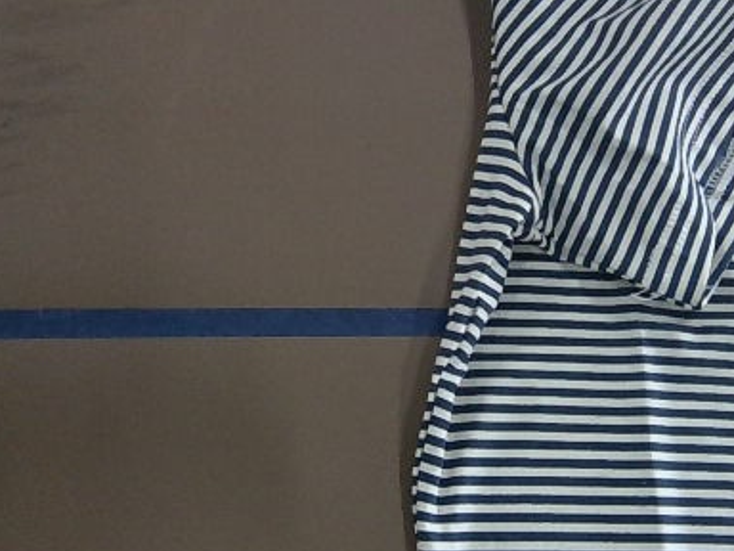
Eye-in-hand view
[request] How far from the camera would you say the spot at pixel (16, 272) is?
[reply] 31.0 cm
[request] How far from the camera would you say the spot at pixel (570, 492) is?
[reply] 29.5 cm
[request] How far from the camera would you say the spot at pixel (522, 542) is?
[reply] 28.9 cm
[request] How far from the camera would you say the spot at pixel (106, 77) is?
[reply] 33.2 cm
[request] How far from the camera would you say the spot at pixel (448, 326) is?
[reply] 30.9 cm
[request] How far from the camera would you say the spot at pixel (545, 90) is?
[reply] 32.8 cm
